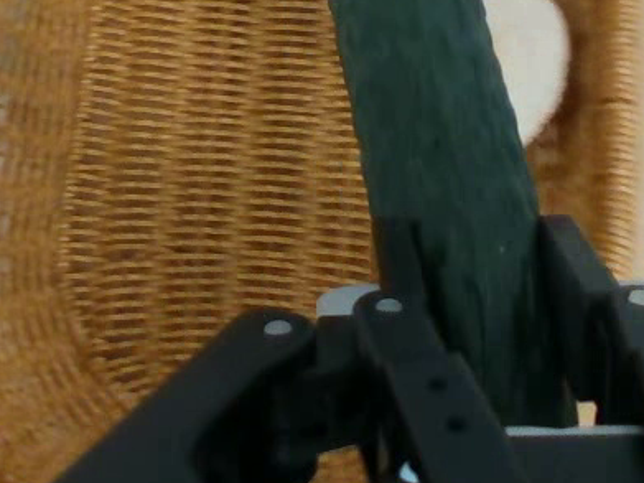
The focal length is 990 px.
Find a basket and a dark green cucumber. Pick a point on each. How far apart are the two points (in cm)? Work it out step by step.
Basket: at (116, 165), depth ≈ 40.5 cm
Dark green cucumber: at (442, 152), depth ≈ 18.5 cm
Difference in the image plane ≈ 10.5 cm
Depth difference = 40.5 - 18.5 = 22.0 cm
Distance = √(difference in the image plane² + depth difference²) = √(10.5² + 22.0²) = 24.4 cm
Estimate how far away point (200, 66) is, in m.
0.41
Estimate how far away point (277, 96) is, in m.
0.40
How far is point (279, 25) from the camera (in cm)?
41.1
